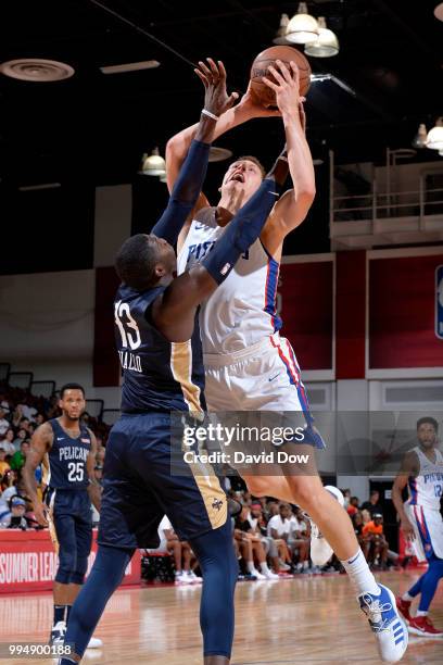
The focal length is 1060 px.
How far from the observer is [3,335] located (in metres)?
27.3

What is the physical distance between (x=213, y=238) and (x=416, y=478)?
4.37 metres

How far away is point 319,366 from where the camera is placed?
969 inches

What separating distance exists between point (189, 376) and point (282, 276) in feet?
67.9

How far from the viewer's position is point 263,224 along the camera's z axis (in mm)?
4473

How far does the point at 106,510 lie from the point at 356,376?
793 inches

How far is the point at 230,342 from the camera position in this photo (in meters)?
5.29

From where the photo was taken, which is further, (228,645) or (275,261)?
(275,261)

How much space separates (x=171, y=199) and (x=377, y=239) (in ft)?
61.3

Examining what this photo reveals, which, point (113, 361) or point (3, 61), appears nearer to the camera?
point (3, 61)

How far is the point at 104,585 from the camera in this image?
442 cm

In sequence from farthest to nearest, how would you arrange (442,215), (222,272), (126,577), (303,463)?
(442,215) → (126,577) → (303,463) → (222,272)

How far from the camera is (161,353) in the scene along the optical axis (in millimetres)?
4461

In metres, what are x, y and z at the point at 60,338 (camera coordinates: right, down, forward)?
(-4.09, 0.15, 26.98)

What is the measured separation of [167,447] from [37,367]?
76.2 ft

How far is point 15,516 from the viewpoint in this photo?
13.8 m

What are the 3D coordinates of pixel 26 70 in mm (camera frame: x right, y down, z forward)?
(-3038, -4087, 16578)

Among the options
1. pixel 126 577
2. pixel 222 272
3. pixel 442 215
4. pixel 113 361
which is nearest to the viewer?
pixel 222 272

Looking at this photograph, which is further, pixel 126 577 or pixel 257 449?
pixel 126 577

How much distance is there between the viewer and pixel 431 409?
23641 millimetres

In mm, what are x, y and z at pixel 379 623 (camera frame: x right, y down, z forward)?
(748, 1375, 5035)

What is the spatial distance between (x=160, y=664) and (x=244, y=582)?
32.0 feet

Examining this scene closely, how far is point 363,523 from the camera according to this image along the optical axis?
67.6 ft
